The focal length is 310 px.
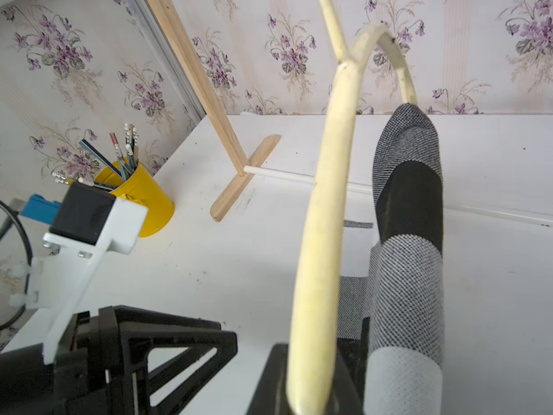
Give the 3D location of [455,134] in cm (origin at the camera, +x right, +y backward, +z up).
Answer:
(31.3, -50.9, 11.9)

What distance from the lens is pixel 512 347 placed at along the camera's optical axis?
0.30m

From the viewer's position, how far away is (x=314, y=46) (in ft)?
2.02

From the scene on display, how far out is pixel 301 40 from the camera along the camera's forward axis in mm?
621

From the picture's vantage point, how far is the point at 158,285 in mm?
526

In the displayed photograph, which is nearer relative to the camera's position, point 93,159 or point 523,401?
point 523,401

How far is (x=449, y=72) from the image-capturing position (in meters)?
0.53

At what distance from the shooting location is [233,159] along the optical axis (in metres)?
0.59

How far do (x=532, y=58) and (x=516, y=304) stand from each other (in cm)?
38.1

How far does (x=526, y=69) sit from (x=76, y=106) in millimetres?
841

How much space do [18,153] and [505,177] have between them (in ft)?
2.67

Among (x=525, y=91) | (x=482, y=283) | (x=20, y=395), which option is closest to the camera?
(x=20, y=395)

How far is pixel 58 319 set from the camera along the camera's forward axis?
0.602 feet

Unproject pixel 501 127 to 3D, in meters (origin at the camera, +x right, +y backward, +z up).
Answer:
(0.379, -0.484, 0.126)

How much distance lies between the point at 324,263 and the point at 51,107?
718 mm

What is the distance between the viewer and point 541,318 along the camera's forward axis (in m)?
0.31

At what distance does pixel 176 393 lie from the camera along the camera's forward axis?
20.8 cm

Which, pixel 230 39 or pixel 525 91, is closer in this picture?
pixel 525 91

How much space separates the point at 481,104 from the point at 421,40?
160 millimetres

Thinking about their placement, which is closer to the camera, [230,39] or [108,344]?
[108,344]

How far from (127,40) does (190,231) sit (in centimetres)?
45.5

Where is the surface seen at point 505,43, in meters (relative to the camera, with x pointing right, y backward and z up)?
(0.373, -0.459, 0.250)

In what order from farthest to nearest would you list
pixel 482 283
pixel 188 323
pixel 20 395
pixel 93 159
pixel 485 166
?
1. pixel 93 159
2. pixel 485 166
3. pixel 482 283
4. pixel 188 323
5. pixel 20 395
